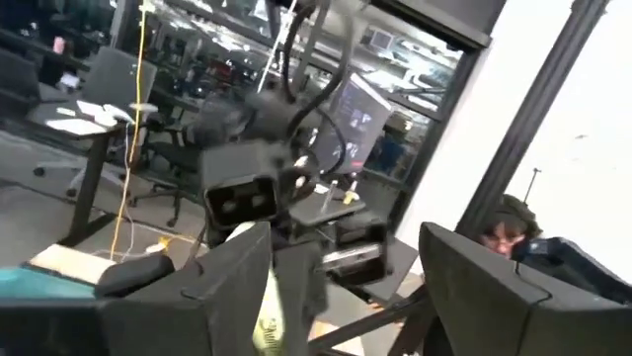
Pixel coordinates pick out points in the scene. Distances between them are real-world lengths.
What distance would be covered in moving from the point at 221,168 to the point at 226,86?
3.325 m

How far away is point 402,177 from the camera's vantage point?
357.9 cm

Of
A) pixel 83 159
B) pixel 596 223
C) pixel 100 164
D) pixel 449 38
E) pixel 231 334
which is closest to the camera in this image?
pixel 231 334

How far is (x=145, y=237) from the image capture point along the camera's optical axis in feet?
7.281

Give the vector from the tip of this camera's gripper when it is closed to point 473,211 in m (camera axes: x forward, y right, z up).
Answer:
(0.457, 0.265, -0.034)

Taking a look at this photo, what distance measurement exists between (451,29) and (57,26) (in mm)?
3698

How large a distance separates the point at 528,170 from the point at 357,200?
2.583m

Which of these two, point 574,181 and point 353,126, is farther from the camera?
point 574,181

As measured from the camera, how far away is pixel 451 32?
10.130 feet

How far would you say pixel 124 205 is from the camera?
2.404 m

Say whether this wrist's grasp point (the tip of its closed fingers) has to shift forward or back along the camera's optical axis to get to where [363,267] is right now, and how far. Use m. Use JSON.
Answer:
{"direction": "forward", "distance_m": 0.128}

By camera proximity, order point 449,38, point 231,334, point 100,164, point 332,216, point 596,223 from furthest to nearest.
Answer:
point 449,38 → point 596,223 → point 100,164 → point 332,216 → point 231,334

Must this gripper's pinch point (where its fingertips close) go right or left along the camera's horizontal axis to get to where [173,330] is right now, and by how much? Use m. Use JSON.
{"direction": "left", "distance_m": 0.032}

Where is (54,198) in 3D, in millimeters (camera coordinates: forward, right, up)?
(2241, -1872, -121)

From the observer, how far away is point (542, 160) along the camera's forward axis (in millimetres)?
3114

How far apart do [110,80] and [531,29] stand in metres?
3.619

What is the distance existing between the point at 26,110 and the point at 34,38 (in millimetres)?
2027

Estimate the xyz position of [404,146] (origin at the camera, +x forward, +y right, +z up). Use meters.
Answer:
(3.512, 0.939, 0.377)

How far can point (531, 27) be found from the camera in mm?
2835

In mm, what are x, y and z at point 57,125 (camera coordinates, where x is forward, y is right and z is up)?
(1522, -1257, 270)

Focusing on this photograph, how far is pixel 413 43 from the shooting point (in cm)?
330.0

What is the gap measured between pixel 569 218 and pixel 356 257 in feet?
10.975

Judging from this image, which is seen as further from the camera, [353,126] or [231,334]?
[353,126]

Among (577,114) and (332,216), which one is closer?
(332,216)

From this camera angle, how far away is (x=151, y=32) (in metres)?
3.066

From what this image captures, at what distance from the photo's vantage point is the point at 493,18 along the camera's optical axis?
307.3 centimetres

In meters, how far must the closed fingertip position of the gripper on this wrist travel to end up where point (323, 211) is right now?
1.085
